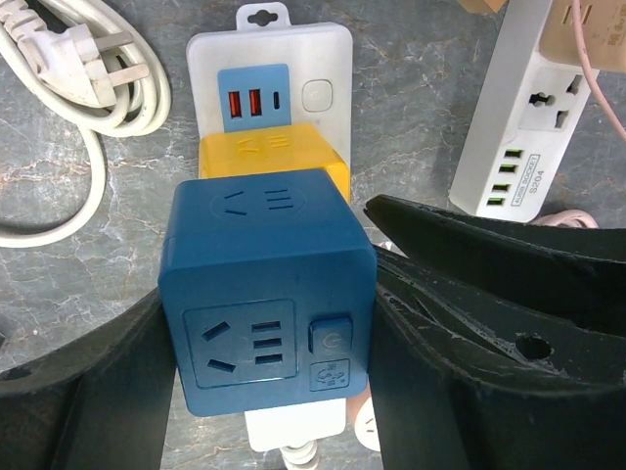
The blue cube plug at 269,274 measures 5.7 cm across.
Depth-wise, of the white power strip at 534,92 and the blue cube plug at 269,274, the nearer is the blue cube plug.
